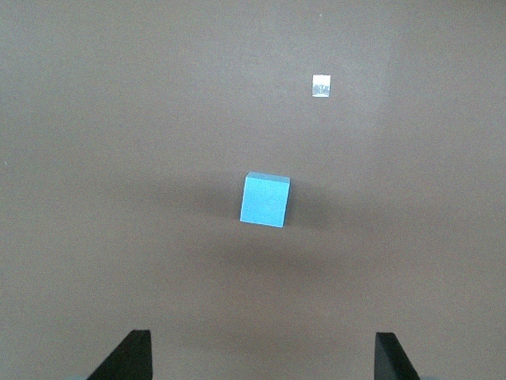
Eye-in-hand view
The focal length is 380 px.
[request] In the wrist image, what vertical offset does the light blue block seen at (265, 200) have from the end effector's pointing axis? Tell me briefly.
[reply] About 2.6cm up.
